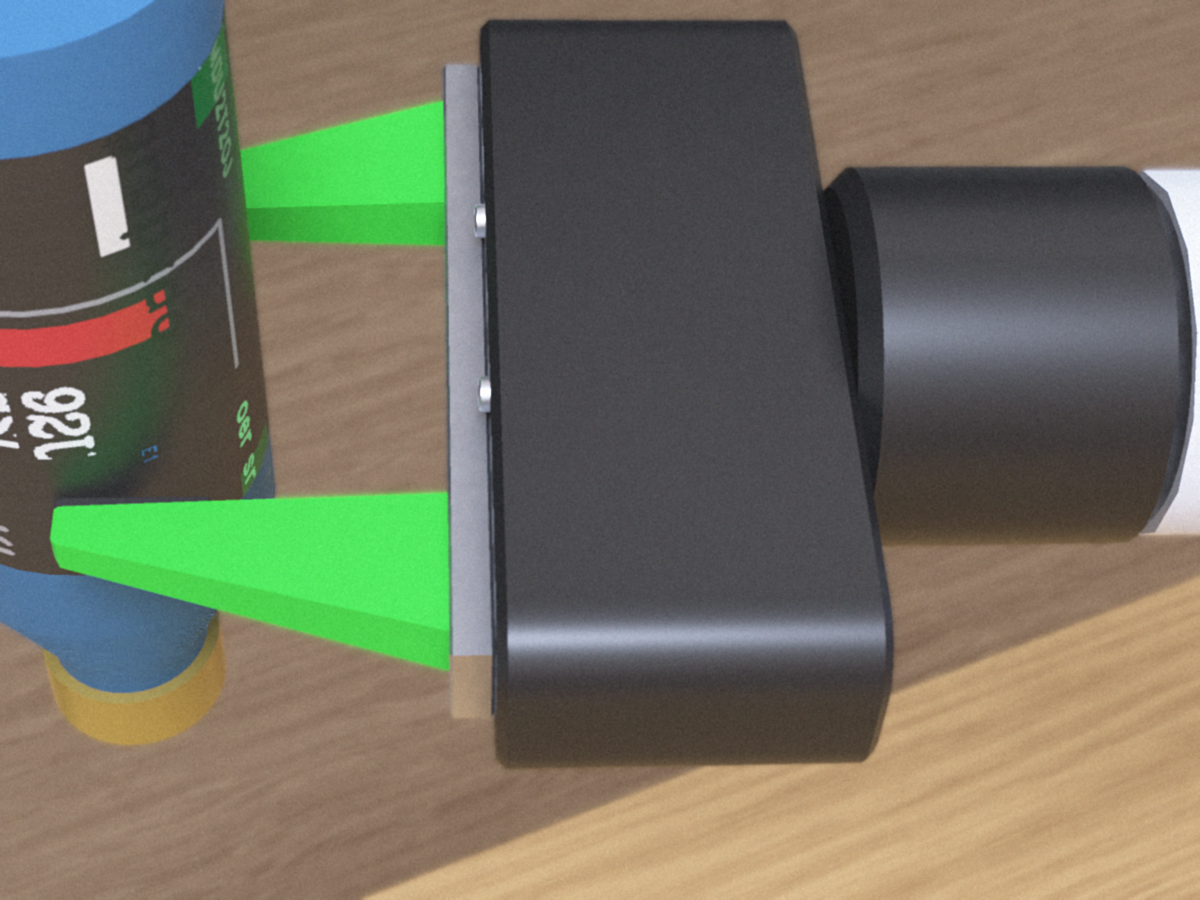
- depth to the bottle at x=122, y=335: 0.285 m
- the spot at x=442, y=634 camera distance: 0.293 m
- the spot at x=311, y=708 distance from lens: 1.579 m
- farther from camera (the spot at x=793, y=630 vs the spot at x=784, y=795): the spot at x=784, y=795
- 3D dist the bottle at x=122, y=335 to the spot at x=452, y=458: 0.049 m
- the spot at x=452, y=458 range from camera: 0.307 m
- sensor-to-spot at x=1157, y=548 distance: 1.721 m
